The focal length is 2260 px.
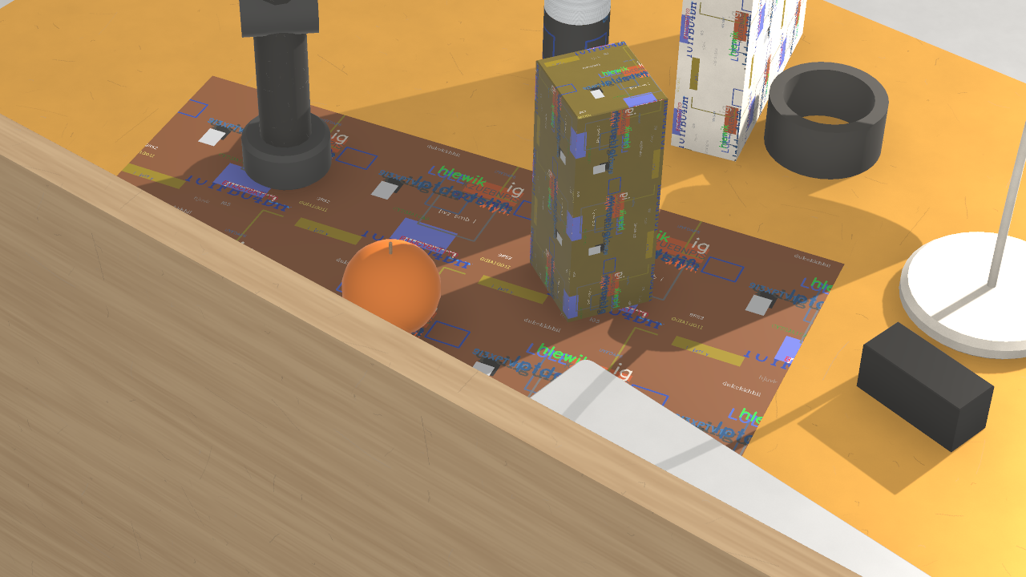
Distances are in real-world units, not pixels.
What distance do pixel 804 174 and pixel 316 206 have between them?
1.316ft

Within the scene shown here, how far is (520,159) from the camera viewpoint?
1.87m

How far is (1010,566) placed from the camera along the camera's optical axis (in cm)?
154.0

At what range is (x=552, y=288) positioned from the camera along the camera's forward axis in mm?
1731

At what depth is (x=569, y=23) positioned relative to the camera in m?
1.87

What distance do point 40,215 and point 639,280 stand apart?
805mm

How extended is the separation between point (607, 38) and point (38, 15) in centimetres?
51.5

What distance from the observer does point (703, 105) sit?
6.057 ft

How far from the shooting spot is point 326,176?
6.052 ft

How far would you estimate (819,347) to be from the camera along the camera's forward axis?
1.70 m

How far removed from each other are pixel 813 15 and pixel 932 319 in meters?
0.43

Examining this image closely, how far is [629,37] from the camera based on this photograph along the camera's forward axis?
78.83 inches

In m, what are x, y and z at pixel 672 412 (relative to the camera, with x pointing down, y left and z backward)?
(0.090, -0.116, -1.632)

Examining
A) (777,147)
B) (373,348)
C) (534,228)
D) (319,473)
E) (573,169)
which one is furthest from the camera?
(777,147)

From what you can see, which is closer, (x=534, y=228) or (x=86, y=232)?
(x=86, y=232)

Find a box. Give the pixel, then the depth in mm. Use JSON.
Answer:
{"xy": [925, 386], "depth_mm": 1610}

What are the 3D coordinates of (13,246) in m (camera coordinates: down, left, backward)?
(-0.019, 0.221, -0.999)

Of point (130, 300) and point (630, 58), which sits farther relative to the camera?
point (630, 58)
